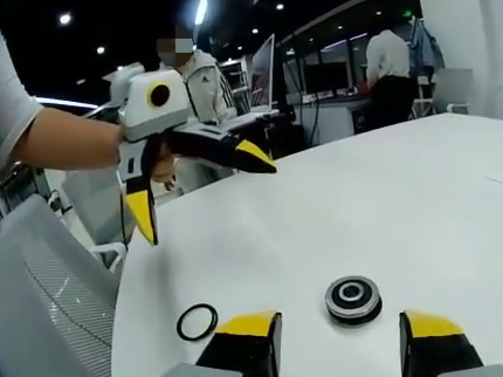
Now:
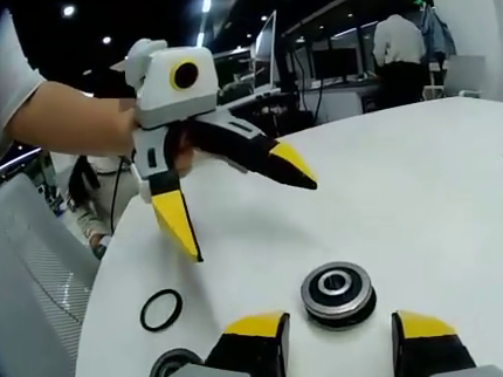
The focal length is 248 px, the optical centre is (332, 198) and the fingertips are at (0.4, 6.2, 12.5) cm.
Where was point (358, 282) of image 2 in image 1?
[369, 292]
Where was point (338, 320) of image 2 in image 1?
[353, 319]
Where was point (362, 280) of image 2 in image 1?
[371, 290]
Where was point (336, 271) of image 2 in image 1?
[352, 282]
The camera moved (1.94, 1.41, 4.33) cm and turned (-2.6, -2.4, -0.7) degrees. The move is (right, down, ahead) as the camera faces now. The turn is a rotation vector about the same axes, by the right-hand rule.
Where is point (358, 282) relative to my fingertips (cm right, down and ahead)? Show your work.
Match in image 1: (369, 292)
Lens distortion: too large to triangulate
Depth ≈ 13.6 cm
Right of the camera ≈ 1.5 cm
Down from the camera ≈ 4.8 cm
Offset = (right, down, depth) - fingertips = (1.5, 4.8, 13.6) - (0.4, 6.2, 12.5) = (1.1, -1.4, 1.1) cm
If I closed now, would that point be between the fingertips? maybe
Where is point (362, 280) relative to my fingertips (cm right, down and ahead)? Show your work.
Match in image 1: (371, 290)
Lens distortion: too large to triangulate
Depth ≈ 13.6 cm
Right of the camera ≈ 1.7 cm
Down from the camera ≈ 4.7 cm
Offset = (right, down, depth) - fingertips = (1.7, 4.7, 13.6) - (0.4, 6.2, 12.5) = (1.3, -1.5, 1.1) cm
If I closed now, would that point be between the fingertips? maybe
